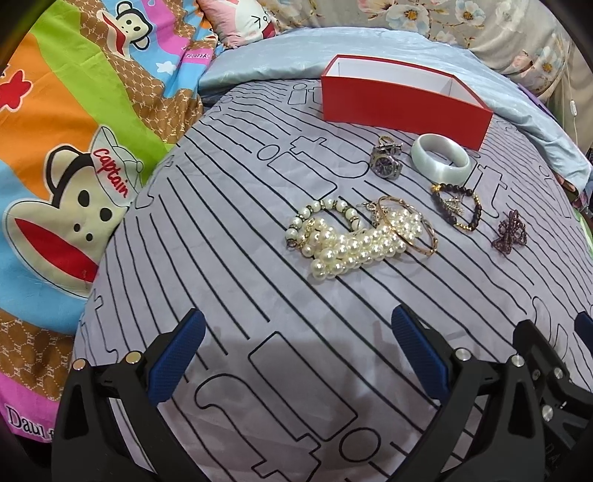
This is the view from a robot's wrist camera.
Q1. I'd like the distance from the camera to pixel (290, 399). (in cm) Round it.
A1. Its depth is about 11 cm.

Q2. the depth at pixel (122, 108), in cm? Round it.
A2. Approximately 24 cm.

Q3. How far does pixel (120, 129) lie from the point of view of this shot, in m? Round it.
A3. About 0.23 m from the camera.

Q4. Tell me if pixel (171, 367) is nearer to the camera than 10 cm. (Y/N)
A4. Y

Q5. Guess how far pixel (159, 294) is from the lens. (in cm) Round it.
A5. It's roughly 16 cm from the lens.

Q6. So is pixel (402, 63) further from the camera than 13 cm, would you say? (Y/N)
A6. Y

